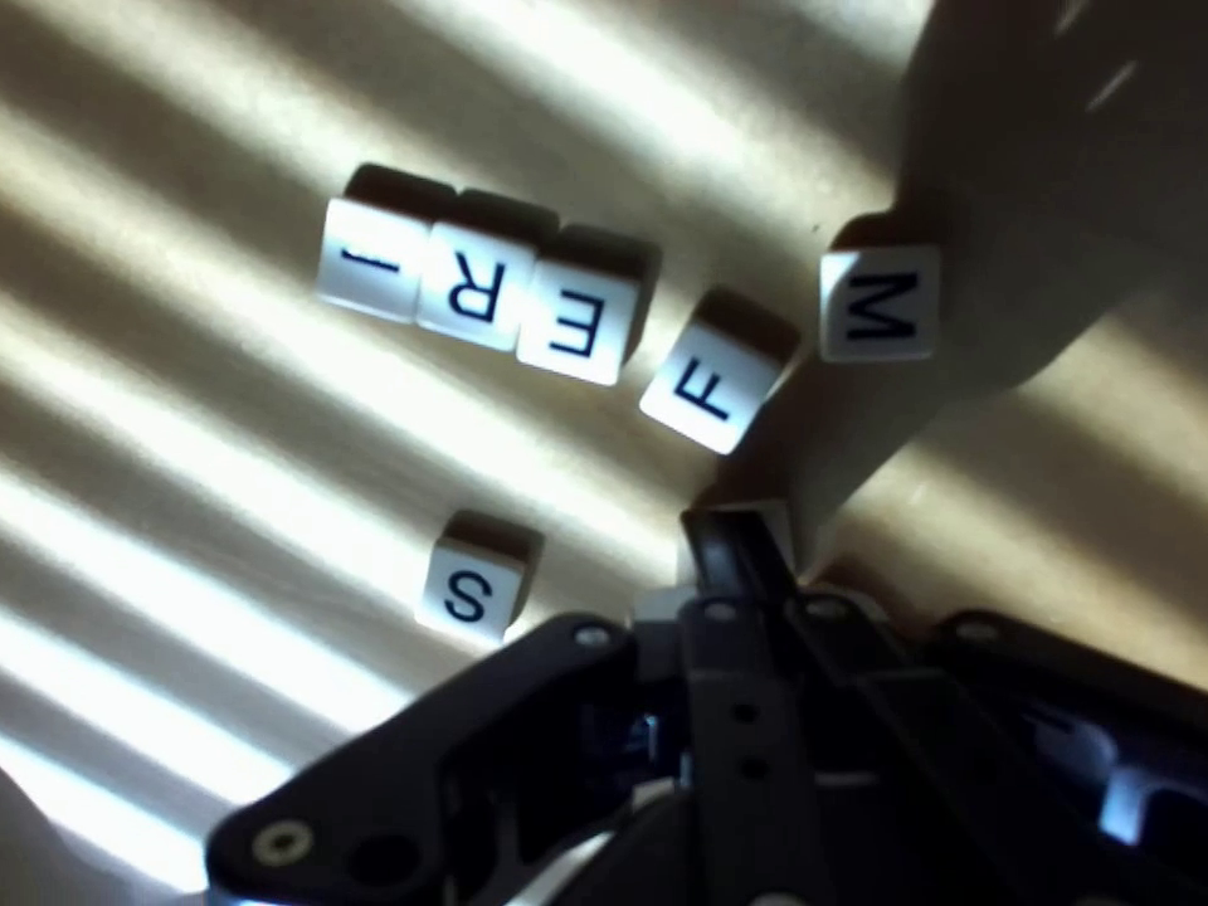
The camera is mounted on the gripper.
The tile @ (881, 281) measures 0.019m across.
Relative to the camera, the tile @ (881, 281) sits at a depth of 0.150m.
